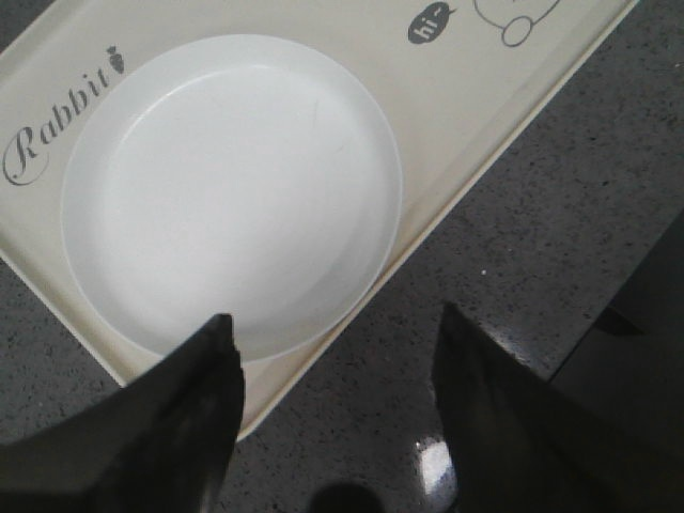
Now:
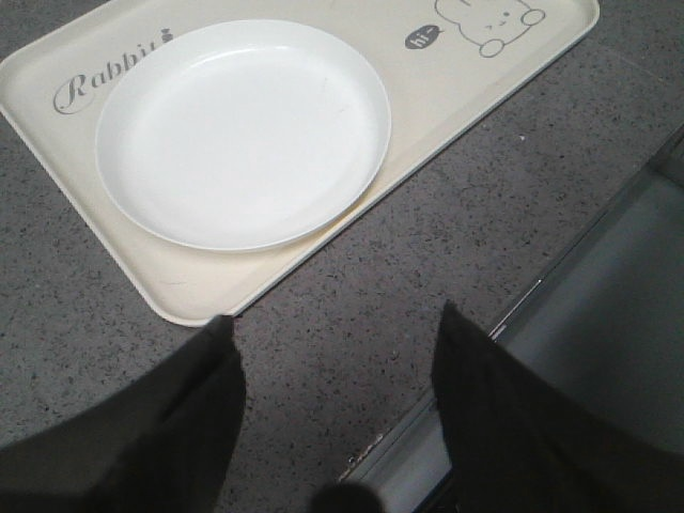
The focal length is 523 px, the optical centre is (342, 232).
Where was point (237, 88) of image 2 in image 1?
[212, 125]
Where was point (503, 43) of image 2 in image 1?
[532, 22]
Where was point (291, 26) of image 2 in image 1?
[263, 37]
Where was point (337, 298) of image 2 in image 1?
[359, 390]
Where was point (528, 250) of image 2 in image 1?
[569, 313]
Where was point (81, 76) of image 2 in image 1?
[27, 129]
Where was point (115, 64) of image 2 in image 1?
[63, 107]
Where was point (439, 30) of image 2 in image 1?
[450, 9]
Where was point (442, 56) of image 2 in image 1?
[454, 49]
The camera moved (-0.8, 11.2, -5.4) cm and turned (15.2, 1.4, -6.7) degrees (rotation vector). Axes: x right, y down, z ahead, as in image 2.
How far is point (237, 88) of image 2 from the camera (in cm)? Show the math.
In image 1: (212, 125)
Lens distortion: small
Without the rotation = (212, 125) rotated by (-15.2, -1.4, 6.7) degrees = (206, 250)
Shift in y = 250 - 88 = 162 px
Pixels from centre = 250 - 232 = 18 px
Depth = (focal length · move down - pixels from centre · move ahead) / shift = (523 · 11.2 - 18 · (-5.4)) / 162 = (5857.6 - (-97.2)) / 162 = 5954.8 / 162 = 36.8 cm
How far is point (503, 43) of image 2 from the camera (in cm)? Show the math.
In image 1: (532, 22)
Lens distortion: small
Without the rotation = (532, 22) rotated by (-15.2, -1.4, 6.7) degrees = (520, 192)
Shift in y = 192 - 43 = 149 px
Pixels from centre = 192 - 232 = -40 px
Depth = (focal length · move down - pixels from centre · move ahead) / shift = (523 · 11.2 - (-40) · (-5.4)) / 149 = (5857.6 - 216) / 149 = 5641.6 / 149 = 37.9 cm
